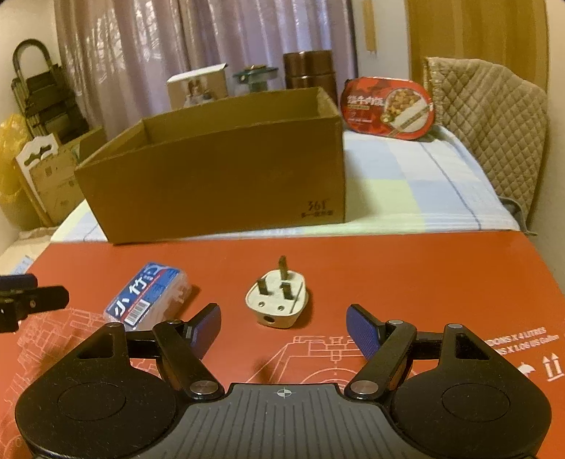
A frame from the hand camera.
### Can you measure the red printed board at (412, 275) to the red ready-meal tray at (389, 107)?
A: 409mm B: 121mm C: 750mm D: 223mm
A

### Where along the depth axis is the red printed board at (412, 275), counting from the camera?
A: 53mm B: 511mm C: 240mm D: 112mm
C

### If I'm looking through this camera, how far away is the quilted chair cover at (493, 118)?
A: 501mm B: 350mm
A

### Estimate how far the quilted chair cover at (493, 118) lies from the white three-pin plug at (278, 297) in the physical scene.
A: 701mm B: 1191mm
A

### How far does the red ready-meal tray at (389, 107) lie from the point of view of this shot?
A: 799mm B: 500mm C: 1277mm
B

### How far away does the spot at (274, 92) sit from the point where this was shot?
A: 896mm B: 1951mm C: 411mm
C

### Can you tell how far the white three-pin plug at (278, 297) is from the camera?
A: 219mm B: 415mm
A

### Of the spot at (270, 253) and the blue label at (149, 295), is the latter farther from the camera?
A: Yes B: No
B

